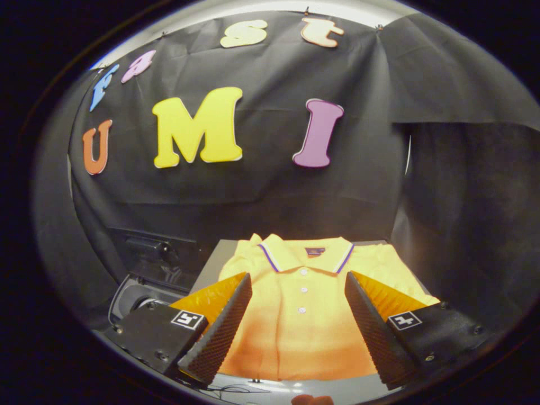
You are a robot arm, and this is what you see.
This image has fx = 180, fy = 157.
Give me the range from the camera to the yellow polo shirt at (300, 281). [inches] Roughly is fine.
9 inches
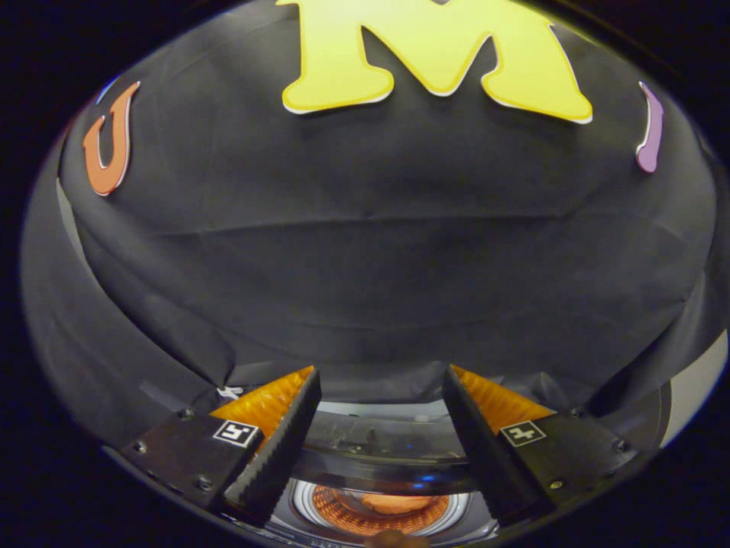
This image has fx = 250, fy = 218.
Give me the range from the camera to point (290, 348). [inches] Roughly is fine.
29 inches
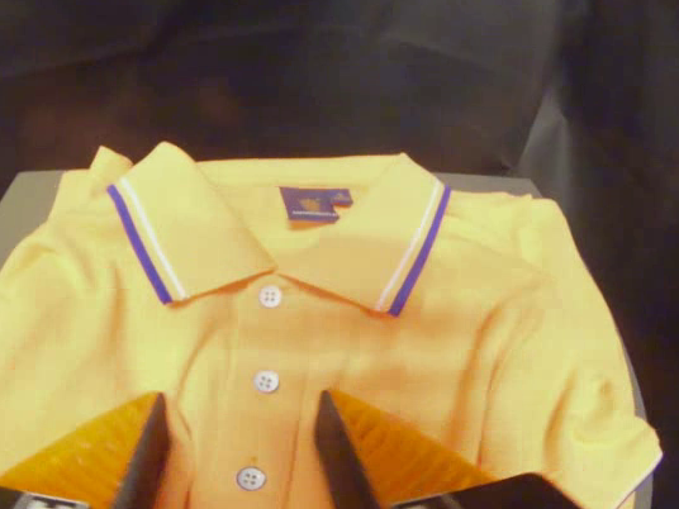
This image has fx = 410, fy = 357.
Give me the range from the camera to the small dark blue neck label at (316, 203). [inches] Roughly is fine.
8 inches
